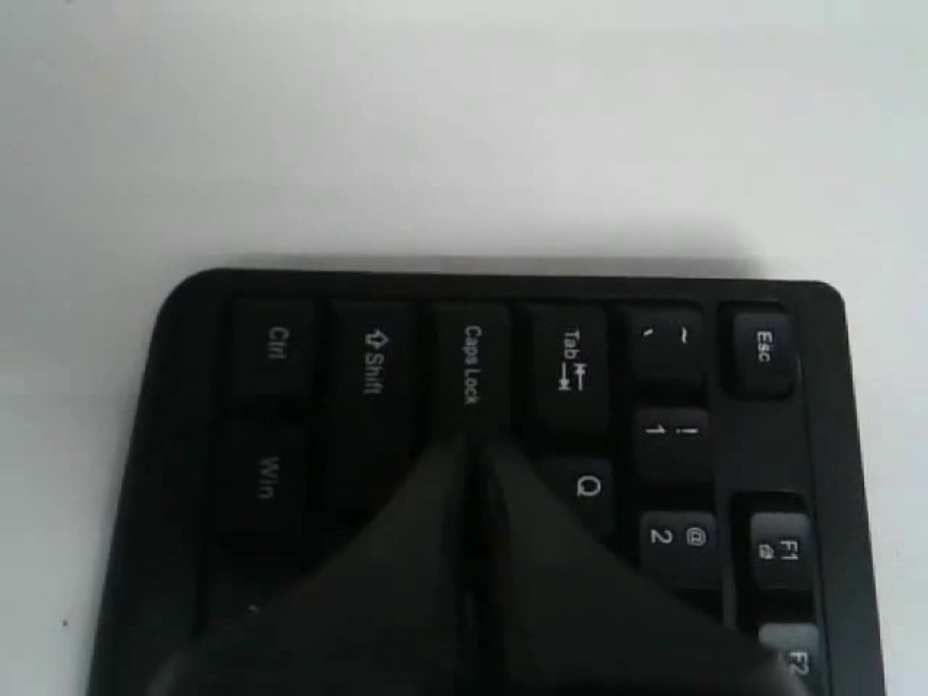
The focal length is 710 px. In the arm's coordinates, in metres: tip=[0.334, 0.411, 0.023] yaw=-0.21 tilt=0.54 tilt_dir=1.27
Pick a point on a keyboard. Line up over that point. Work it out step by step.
Keyboard: at (479, 377)
Where the gripper would land: (458, 503)
Error right in the image ~ 0.003 m
Error up in the image ~ 0.025 m
Image right, in the arm's axes = (cos(yaw), sin(yaw)) = (cos(-0.21), sin(-0.21)) = (0.978, -0.208)
Image up, in the arm's axes = (-sin(yaw), cos(yaw)) = (0.208, 0.978)
Move = error right * image right + error up * image up = 0.003 * (0.978, -0.208) + 0.025 * (0.208, 0.978) = (0.008, 0.024) m
New position = tip + move = (0.334, 0.411) + (0.008, 0.024) = (0.342, 0.435) m
Length of the move = sqrt(0.008**2 + 0.024**2) = 0.025 m
Lined up before moving (within 0.02 m)? 0.025 >= 0.02, so no
